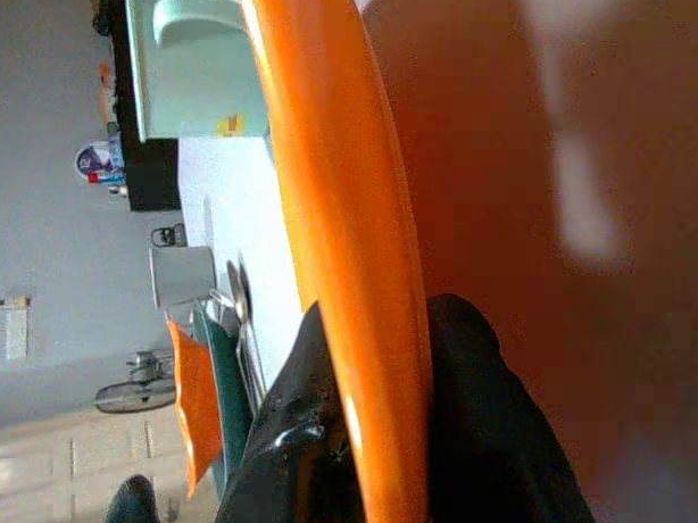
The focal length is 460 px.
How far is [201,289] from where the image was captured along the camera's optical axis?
614 millimetres

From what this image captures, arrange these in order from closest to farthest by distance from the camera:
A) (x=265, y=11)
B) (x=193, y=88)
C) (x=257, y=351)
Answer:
(x=265, y=11) < (x=193, y=88) < (x=257, y=351)

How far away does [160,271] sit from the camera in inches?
23.16

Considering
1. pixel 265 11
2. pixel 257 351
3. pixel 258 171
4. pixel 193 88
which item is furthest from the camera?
pixel 257 351

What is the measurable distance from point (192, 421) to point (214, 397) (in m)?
0.034

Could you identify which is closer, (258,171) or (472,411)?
(472,411)

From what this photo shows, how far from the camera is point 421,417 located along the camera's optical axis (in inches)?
2.39

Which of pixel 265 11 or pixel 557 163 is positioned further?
pixel 557 163

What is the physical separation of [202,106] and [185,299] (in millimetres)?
401

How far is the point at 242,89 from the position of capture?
10.53 inches

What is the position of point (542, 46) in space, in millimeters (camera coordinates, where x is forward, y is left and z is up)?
(89, -38, 42)

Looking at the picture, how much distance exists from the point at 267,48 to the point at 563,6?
0.062 metres

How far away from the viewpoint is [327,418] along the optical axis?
0.059 m

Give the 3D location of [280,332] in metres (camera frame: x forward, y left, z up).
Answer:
(0.329, 0.049, -0.051)

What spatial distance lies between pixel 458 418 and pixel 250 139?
311mm

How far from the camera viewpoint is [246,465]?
0.061 m

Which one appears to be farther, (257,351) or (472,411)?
(257,351)

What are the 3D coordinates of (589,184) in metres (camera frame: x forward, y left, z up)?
(0.085, -0.044, 0.014)

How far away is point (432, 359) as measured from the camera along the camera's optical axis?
0.070 metres

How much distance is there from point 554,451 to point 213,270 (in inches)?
23.33

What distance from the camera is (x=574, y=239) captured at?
0.287ft

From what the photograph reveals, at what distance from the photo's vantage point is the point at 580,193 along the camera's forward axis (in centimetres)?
8.6

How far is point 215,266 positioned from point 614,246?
567mm
